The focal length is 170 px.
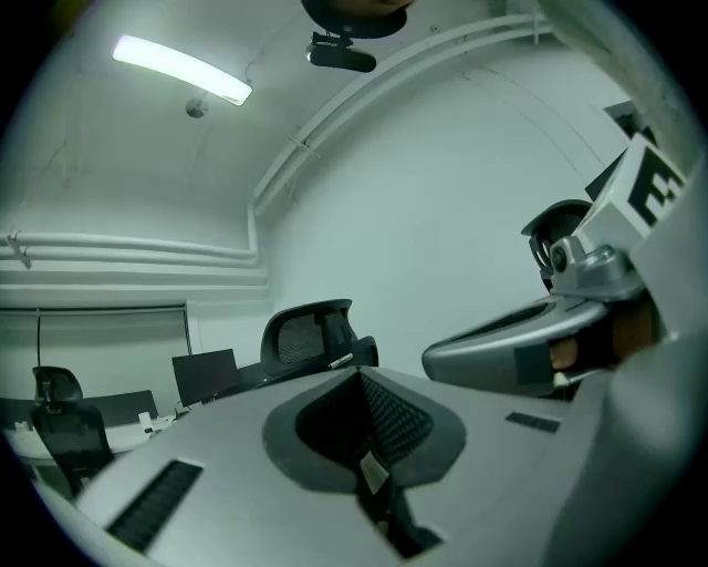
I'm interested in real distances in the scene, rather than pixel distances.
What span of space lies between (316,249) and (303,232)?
0.938 feet

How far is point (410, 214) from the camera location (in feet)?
3.41

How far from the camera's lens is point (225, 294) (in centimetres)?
148.7

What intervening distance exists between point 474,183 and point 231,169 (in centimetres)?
230.8

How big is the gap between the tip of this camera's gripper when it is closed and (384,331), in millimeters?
1125

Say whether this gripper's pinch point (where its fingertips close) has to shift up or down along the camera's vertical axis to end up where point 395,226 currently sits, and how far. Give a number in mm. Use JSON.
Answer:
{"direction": "up", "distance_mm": 449}

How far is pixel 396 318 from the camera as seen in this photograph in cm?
112.2

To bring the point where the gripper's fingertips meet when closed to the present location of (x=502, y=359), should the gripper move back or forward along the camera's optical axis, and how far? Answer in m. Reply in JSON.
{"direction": "back", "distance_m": 0.050}

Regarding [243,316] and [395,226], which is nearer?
[395,226]

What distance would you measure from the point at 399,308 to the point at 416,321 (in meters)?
0.14

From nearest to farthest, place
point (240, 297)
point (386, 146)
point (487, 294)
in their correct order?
1. point (487, 294)
2. point (386, 146)
3. point (240, 297)

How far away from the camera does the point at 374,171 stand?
46.13 inches

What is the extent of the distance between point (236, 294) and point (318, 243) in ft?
3.51

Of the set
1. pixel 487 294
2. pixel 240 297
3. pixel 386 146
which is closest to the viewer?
pixel 487 294

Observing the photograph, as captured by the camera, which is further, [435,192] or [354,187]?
[354,187]

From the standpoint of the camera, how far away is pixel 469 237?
84.9cm

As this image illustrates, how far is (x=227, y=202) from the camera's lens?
1706 millimetres

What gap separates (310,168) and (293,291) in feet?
4.47

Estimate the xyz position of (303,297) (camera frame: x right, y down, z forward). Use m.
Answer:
(-0.517, 0.141, 1.634)

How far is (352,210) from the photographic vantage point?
1305 mm

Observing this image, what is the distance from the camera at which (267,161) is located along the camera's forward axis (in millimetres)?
1568

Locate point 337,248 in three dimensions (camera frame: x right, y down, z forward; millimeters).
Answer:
(-146, -298, 1405)

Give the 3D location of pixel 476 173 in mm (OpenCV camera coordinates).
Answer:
(744, -677, 782)

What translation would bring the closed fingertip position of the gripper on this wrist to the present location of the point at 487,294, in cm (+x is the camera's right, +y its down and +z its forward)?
(74.6, 0.7, 69.6)

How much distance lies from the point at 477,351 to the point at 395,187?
4.158 ft

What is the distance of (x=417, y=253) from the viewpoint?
103.0cm
